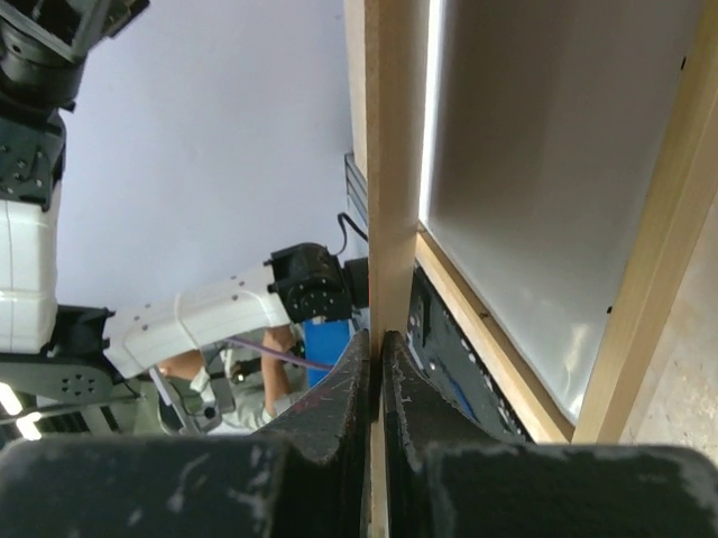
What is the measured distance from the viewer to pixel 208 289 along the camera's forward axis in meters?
0.572

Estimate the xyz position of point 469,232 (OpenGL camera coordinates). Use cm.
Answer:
(8.7, 2.9, -37.6)

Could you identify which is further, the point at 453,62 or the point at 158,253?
the point at 158,253

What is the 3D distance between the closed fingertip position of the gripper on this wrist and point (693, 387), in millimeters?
136

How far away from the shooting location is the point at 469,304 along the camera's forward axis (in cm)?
39.9

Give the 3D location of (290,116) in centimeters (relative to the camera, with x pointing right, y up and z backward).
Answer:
(-10.8, 24.2, -77.6)

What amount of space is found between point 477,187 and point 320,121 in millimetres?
501

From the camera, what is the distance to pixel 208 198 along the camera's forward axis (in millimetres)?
820

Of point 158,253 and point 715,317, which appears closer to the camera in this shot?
point 715,317

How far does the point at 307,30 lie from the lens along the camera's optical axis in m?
0.714

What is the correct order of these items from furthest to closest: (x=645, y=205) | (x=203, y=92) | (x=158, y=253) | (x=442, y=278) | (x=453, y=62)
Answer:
(x=158, y=253) → (x=203, y=92) → (x=442, y=278) → (x=453, y=62) → (x=645, y=205)

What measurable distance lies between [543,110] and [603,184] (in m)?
0.060

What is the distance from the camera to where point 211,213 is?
83.5 centimetres

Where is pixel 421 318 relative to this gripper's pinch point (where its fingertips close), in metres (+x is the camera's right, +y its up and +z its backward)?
(0.063, -0.034, -0.385)

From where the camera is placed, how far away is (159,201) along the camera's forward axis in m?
0.802

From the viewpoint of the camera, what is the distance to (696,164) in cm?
16.4

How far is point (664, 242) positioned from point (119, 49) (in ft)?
2.364

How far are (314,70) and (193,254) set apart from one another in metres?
0.376

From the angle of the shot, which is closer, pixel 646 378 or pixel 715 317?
pixel 715 317

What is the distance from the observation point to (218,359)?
0.964 meters

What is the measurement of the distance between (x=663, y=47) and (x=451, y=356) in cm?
35.5

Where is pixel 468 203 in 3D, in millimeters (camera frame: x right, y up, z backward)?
(85, 51, -370)

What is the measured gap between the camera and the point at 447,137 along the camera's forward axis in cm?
38.7

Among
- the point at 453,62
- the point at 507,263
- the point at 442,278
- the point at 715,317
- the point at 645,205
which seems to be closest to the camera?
the point at 715,317

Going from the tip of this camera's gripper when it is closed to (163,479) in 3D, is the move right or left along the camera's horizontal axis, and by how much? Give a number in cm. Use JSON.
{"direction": "left", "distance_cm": 1.9}

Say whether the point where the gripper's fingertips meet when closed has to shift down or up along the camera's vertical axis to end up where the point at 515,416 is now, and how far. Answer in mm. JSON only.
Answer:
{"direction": "down", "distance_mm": 90}

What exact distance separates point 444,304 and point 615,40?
31.6 centimetres
